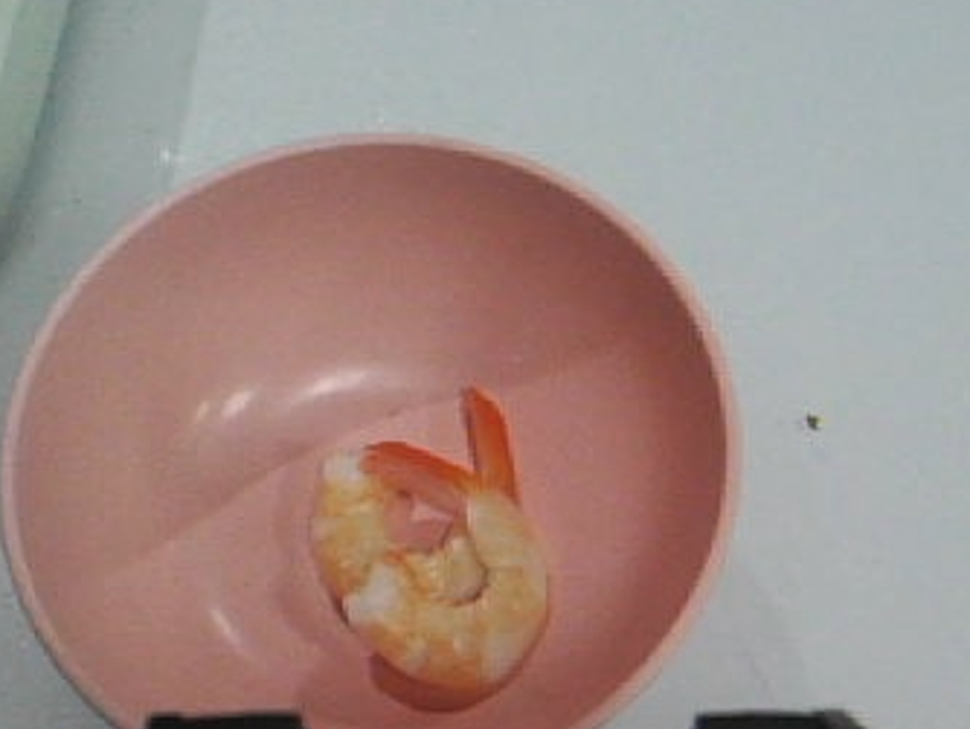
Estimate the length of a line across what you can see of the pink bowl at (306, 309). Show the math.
Real size ≈ 13.3 cm
Opposite edges: (35, 348), (709, 576)
Size in the image = √((709 − 35)² + (576 − 348)²) = 712 px
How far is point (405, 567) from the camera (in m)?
0.29
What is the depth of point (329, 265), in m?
0.31
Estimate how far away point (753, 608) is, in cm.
31.0
